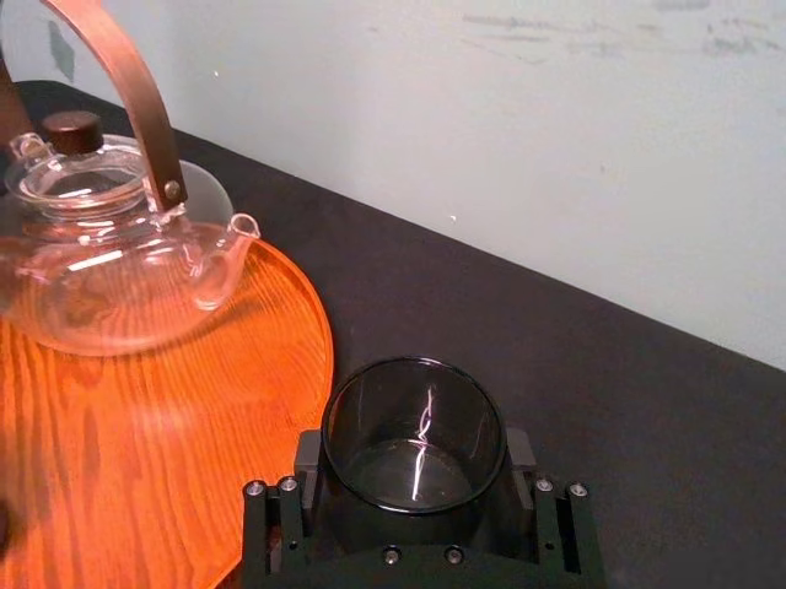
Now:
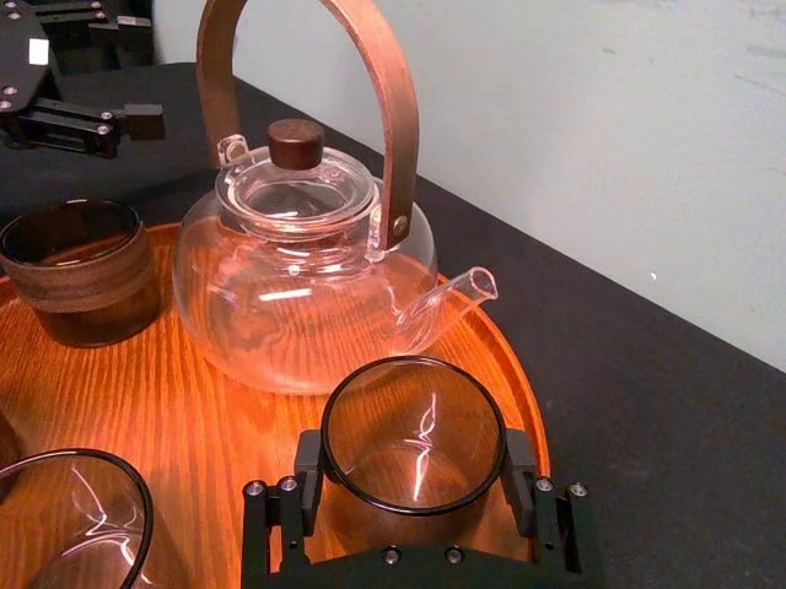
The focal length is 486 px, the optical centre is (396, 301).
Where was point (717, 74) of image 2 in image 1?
[450, 40]
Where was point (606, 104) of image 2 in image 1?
[383, 75]
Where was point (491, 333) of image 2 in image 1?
[299, 278]
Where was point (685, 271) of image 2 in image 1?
[472, 208]
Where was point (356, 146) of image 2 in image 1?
[200, 143]
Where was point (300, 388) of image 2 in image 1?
[119, 347]
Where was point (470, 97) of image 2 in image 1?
[283, 83]
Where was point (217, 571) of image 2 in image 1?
[41, 501]
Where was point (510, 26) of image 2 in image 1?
[297, 16]
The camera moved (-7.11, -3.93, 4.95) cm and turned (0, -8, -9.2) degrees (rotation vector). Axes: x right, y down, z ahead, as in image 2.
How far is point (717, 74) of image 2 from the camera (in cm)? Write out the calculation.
Match in image 1: (450, 40)
Lens distortion: small
Without the rotation = (450, 40) rotated by (0, 8, 9.2) degrees = (563, 50)
Disparity in x = 563 − 717 = -154 px
Pixels from centre = 563 − 396 = 167 px
Depth = (focal length × move right − pixels from centre × move ahead) / disparity = (486 × (-7.11) − 167 × 4.95) / (-154) = (-3455.46 − 826.65) / (-154) = -4282.11 / (-154) = 27.8 cm
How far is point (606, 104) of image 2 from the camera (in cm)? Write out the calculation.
Match in image 1: (383, 75)
Lens distortion: small
Without the rotation = (383, 75) rotated by (0, 8, 9.2) degrees = (488, 79)
Disparity in x = 488 − 606 = -118 px
Pixels from centre = 488 − 396 = 92 px
Depth = (focal length × move right − pixels from centre × move ahead) / disparity = (486 × (-7.11) − 92 × 4.95) / (-118) = (-3455.46 − 455.4) / (-118) = -3910.86 / (-118) = 33.1 cm
